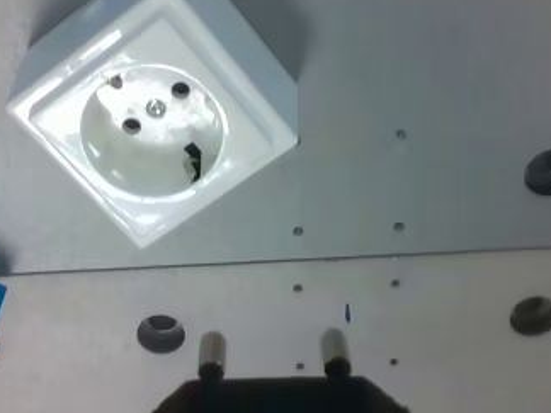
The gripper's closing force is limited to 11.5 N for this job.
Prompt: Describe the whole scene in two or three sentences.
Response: A white, box-shaped power socket sits at an angle on a grey metal surface with a seam running across it. The surface has several small holes and a few larger round ones. At the bottom edge, a dark gripper with two rounded metallic fingertips reaches into view.

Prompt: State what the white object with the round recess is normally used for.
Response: It is used to connect the plug of an electrical device to mains power.

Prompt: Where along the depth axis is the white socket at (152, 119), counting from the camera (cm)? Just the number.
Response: 31.2

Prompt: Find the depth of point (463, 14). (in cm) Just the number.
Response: 33.4

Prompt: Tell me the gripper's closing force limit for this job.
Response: The closing force limit is 11.5 N.

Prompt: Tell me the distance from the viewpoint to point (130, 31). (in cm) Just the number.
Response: 28.3

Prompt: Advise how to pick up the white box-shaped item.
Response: Grip it by opposite outer sides.

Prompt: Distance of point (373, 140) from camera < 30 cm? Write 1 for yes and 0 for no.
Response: 0

